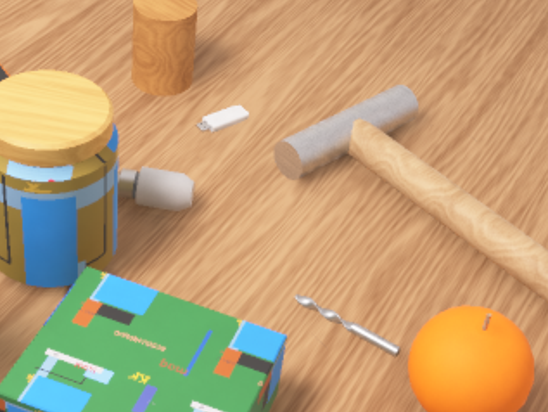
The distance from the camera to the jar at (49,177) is 56 cm.
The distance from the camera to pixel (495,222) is 66 cm.
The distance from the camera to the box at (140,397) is 51 cm.
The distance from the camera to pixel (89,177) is 57 cm.
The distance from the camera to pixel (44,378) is 51 cm.
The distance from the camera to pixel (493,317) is 56 cm.
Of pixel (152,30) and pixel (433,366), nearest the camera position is pixel (433,366).
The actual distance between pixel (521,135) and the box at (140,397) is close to 38 cm.
